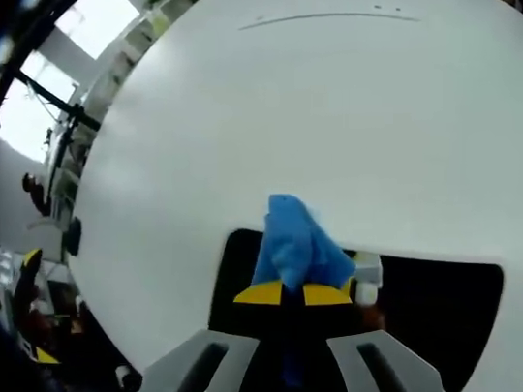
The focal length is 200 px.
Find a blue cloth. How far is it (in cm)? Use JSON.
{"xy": [297, 254], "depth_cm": 10.1}
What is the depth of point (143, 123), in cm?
27.4
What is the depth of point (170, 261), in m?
0.173
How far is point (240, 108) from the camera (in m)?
0.200
